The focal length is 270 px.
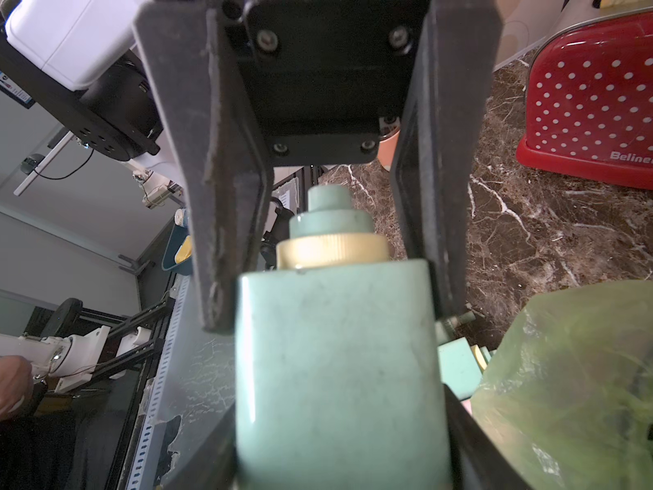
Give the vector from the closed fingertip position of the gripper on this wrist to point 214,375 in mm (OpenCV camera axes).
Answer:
(-243, 208, 505)

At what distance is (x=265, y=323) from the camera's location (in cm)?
6.8

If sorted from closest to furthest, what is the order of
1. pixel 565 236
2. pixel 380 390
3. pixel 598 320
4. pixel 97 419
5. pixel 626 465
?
pixel 380 390, pixel 626 465, pixel 598 320, pixel 565 236, pixel 97 419

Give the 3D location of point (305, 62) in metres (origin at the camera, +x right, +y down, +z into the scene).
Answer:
(-0.006, -0.054, 0.088)

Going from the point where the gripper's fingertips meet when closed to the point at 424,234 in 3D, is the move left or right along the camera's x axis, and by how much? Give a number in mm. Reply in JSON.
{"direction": "right", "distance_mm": 21}

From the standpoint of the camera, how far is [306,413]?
63mm

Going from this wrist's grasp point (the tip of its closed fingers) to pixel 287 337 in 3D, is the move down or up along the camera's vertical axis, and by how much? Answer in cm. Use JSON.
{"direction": "up", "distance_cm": 3.0}

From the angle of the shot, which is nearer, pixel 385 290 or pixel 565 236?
pixel 385 290

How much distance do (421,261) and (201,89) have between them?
0.070 metres

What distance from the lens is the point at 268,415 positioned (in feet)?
0.211

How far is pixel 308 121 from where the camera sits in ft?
0.372

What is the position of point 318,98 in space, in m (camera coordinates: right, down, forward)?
(-0.002, -0.050, 0.101)

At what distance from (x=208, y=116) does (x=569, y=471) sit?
186 mm

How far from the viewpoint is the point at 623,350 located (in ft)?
0.372

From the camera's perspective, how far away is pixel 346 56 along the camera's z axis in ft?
0.282

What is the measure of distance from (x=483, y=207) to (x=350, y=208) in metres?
0.434

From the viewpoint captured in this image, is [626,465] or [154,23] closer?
[154,23]

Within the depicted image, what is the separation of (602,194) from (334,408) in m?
0.482

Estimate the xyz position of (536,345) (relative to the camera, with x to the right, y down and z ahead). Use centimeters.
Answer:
(13.4, 6.0, 16.5)

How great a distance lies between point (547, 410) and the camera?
0.139m

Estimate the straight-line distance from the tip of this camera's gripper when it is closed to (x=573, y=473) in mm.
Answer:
107

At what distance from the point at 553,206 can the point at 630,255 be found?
4.10 inches

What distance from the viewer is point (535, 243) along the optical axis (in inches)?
14.44

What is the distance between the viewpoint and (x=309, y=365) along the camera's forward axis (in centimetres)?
6.5

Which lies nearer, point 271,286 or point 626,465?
point 271,286

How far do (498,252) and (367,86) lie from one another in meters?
0.385

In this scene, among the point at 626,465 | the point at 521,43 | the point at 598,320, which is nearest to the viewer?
the point at 626,465
